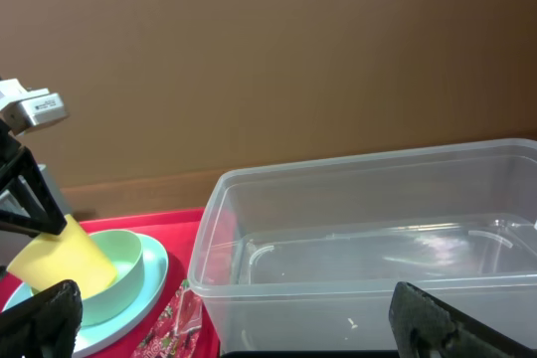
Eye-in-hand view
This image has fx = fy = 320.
Is the yellow cup seen at (x=58, y=258) on the left or right of the gripper as seen in the photo? -> Left
In the direction the gripper is pointing, how far off is the yellow cup seen at (x=58, y=258)? A rough figure will do. -> Approximately 167 millimeters
Tool tip moves 200 millimeters along its heading. Still short of the red tray seen at (x=171, y=227) afterwards? Reply YES or NO. -> YES
With respect to the gripper, is the red tray seen at (x=171, y=227) located on the left or on the right? -> Left
